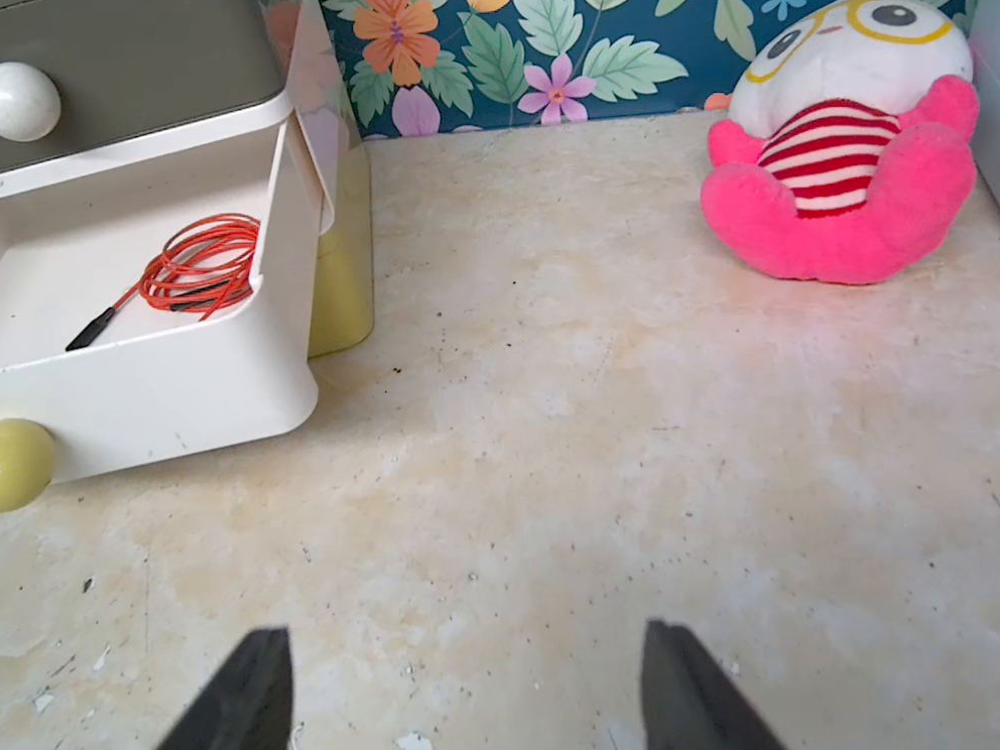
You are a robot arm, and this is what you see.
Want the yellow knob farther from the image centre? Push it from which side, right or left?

Right.

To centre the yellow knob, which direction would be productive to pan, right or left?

Left.

